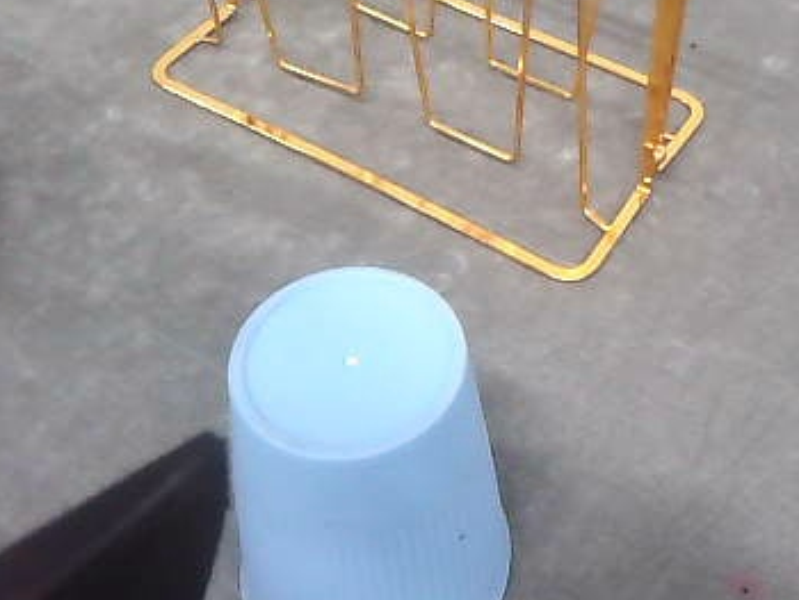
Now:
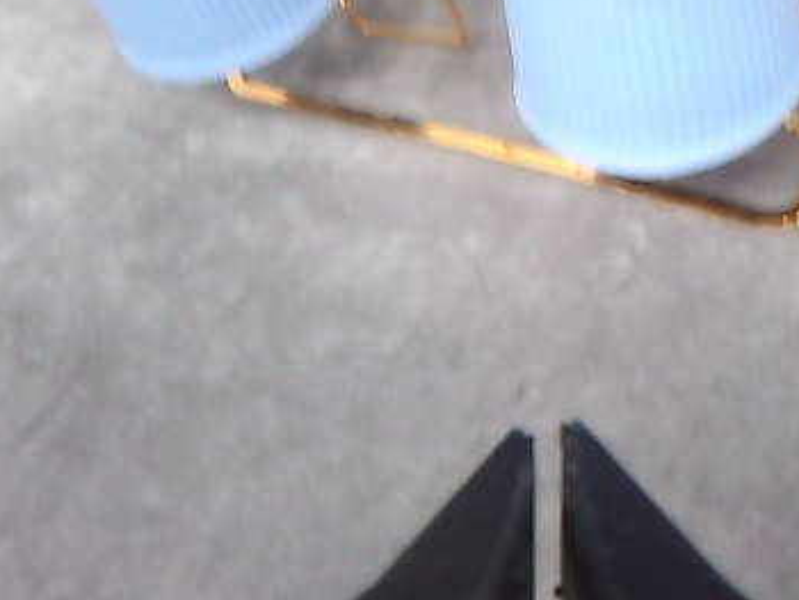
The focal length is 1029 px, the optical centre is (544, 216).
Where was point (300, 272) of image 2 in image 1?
[188, 231]
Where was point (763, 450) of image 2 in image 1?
[517, 423]
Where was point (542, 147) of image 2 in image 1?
[403, 183]
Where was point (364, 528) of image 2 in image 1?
[205, 424]
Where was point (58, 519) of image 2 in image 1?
out of view
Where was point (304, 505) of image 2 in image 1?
[159, 400]
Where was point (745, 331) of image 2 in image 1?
[523, 343]
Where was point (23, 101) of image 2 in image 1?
out of view
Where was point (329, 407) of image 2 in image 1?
[193, 334]
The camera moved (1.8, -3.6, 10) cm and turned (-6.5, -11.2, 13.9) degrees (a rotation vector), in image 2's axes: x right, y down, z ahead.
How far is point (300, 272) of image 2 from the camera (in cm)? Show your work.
In image 1: (188, 231)
Lens distortion: small
Corrected for the turn = (188, 231) rotated by (6.5, 11.2, -13.9) degrees = (399, 175)
Disparity in x = 399 - 300 = 99 px
Pixels from centre = 399 - 544 = -145 px
Depth = (focal length * move right - pixels from centre * move ahead) / disparity = (1029 * 1.8 - (-145) * 10) / 99 = (1852.2 - (-1450)) / 99 = 3302.2 / 99 = 33.4 cm
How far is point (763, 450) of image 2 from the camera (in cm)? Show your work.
In image 1: (517, 423)
Lens distortion: small
Corrected for the turn = (517, 423) rotated by (6.5, 11.2, -13.9) degrees = (754, 283)
Disparity in y = 283 - 450 = -167 px
Pixels from centre = 283 - 216 = 67 px
Depth = (focal length * move down - pixels from centre * move ahead) / disparity = (1029 * (-3.6) - 67 * 10) / (-167) = (-3704.4 - 670) / (-167) = -4374.4 / (-167) = 26.2 cm
